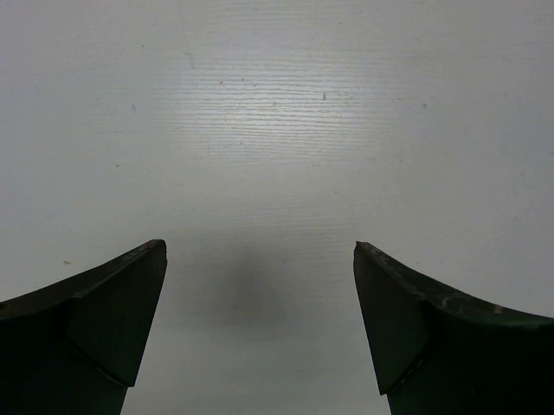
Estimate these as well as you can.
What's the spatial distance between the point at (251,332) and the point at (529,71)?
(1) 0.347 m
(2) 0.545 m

(1)

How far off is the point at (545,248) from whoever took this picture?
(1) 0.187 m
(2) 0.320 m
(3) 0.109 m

(2)

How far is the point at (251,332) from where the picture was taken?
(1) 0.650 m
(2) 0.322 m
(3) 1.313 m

(2)

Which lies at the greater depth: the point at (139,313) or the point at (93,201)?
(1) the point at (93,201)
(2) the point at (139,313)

(1)

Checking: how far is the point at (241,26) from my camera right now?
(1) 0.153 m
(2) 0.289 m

(2)

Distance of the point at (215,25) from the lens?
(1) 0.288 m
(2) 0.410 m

(1)

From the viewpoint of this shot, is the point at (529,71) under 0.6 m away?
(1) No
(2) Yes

(2)

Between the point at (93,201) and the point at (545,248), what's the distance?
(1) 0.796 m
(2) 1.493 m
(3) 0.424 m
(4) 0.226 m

(3)

